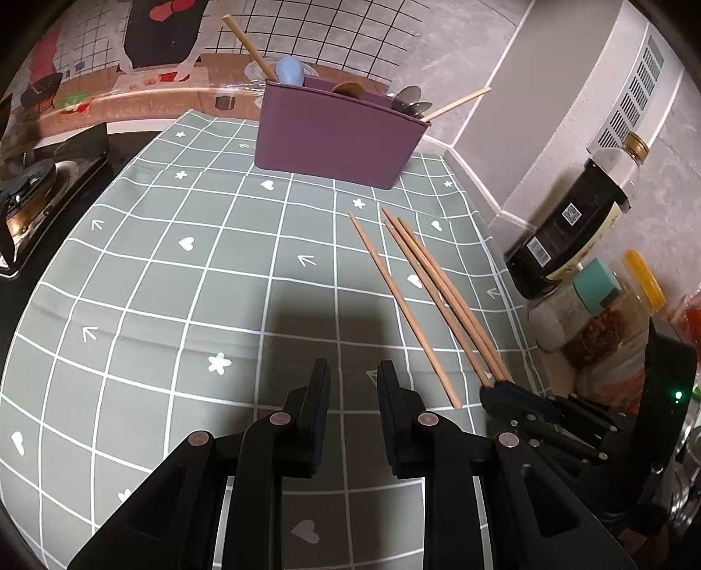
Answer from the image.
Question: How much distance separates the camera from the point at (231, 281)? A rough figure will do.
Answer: 178 mm

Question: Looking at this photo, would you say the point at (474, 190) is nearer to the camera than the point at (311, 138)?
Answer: no

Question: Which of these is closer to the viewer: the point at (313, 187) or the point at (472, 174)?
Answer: the point at (313, 187)

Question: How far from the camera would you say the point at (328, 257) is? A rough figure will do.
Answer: 222 mm

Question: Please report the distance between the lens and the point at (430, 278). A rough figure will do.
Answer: 251 mm

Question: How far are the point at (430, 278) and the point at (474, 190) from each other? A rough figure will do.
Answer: 185 mm

